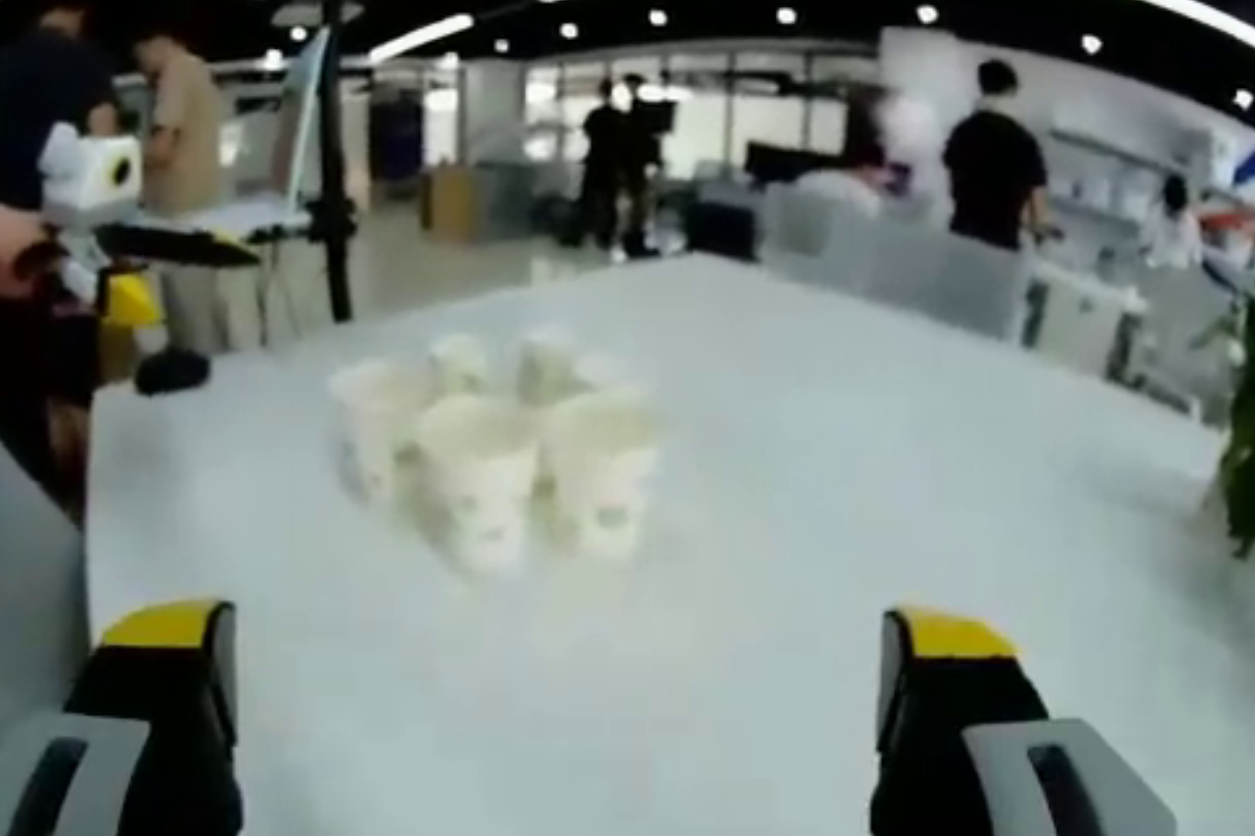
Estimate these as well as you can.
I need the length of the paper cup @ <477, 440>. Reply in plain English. 10.7 centimeters or so.
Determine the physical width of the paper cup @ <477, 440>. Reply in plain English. About 5.8 centimeters.
